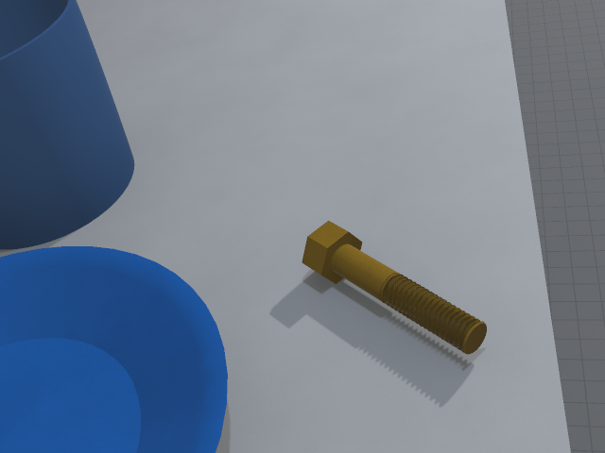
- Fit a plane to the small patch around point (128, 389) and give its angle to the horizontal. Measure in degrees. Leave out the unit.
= 0
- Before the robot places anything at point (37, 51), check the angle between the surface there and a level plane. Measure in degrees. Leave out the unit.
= 89
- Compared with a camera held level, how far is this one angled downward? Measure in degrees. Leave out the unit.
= 40
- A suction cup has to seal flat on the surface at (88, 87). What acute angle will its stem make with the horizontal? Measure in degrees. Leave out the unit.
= 2
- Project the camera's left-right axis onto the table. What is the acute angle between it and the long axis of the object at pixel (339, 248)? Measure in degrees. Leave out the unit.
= 48
